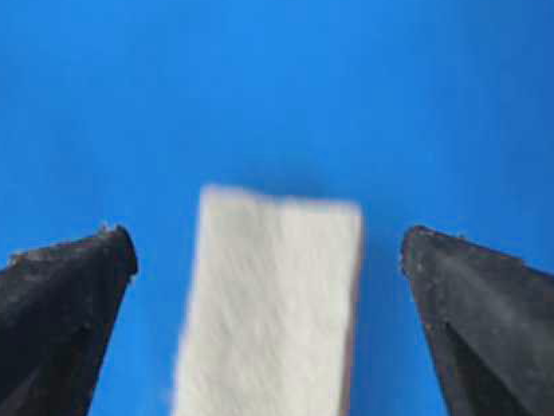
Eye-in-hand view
nearer to lens (the sponge @ 264,344 / point 462,317): Point 462,317
point 11,305 camera depth: 0.101 m
true distance point 180,94 to point 421,77: 0.093 m
true distance the sponge @ 264,344 to point 11,305: 0.185 m
direct distance point 30,199–point 251,302: 0.097 m
